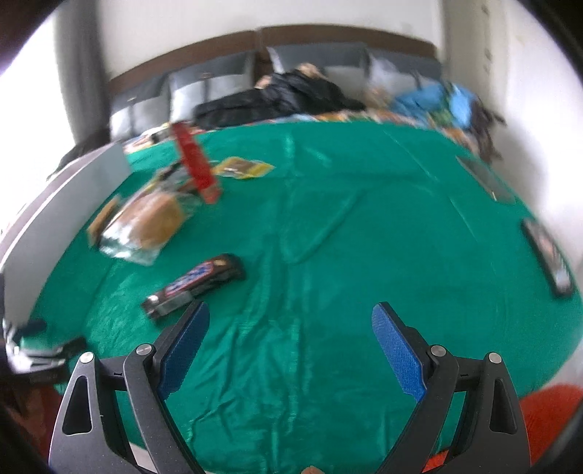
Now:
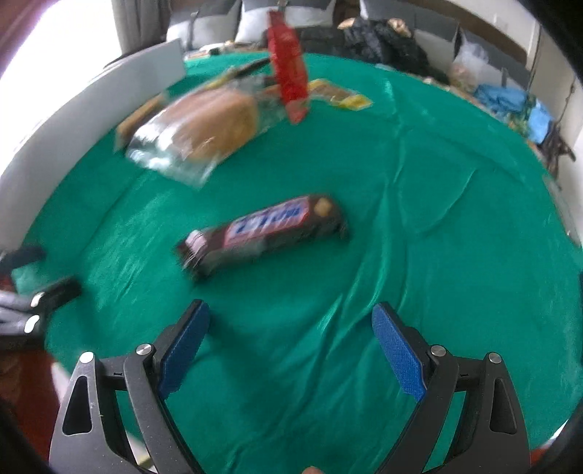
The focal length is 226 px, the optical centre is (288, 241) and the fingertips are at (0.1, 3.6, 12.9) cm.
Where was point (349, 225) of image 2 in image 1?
[244, 269]
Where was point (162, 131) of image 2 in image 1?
[120, 233]
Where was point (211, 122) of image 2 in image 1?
[149, 223]
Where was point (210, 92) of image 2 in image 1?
[147, 196]
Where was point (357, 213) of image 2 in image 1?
[250, 259]
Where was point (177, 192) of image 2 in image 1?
[139, 272]
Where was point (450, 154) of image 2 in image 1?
[338, 187]
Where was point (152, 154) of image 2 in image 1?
[117, 249]
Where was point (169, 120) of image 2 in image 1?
[123, 223]
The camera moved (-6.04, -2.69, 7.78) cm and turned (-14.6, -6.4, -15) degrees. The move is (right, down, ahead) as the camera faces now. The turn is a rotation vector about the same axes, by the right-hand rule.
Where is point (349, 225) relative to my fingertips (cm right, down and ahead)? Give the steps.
Match in image 1: (244, 269)
Lens distortion: small
Without the rotation = (244, 269) rotated by (14.6, 6.4, 15) degrees = (271, 203)
Disparity in x = 271 - 349 = -78 px
Pixels from centre = 271 - 288 = -17 px
Depth = (focal length × move right - pixels from centre × move ahead) / disparity = (226 × (-6.04) - (-17) × 7.78) / (-78) = (-1365.04 - (-132.26)) / (-78) = -1232.78 / (-78) = 15.8 cm
Right of the camera = (x - centre x) × depth / focal length = (349 - 288) × 15.8 / 226 = 4.3 cm
Down from the camera = (y - centre y) × depth / focal length = (225 - 241) × 15.8 / 226 = -1.1 cm
From the fingertips = (right, down, depth) - fingertips = (4.3, -1.1, 15.8) - (0.1, 3.6, 12.9) = (4.2, -4.7, 2.9) cm
Between the fingers? no
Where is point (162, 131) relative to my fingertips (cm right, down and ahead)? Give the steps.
Match in image 1: (120, 233)
Lens distortion: too large to triangulate
Depth by eye ≈ 14.9 cm
Right of the camera ≈ -10.4 cm
Down from the camera ≈ -9.1 cm
From the fingertips = (right, down, depth) - fingertips = (-10.4, -9.1, 14.9) - (0.1, 3.6, 12.9) = (-10.5, -12.7, 2.0) cm
Between the fingers? no
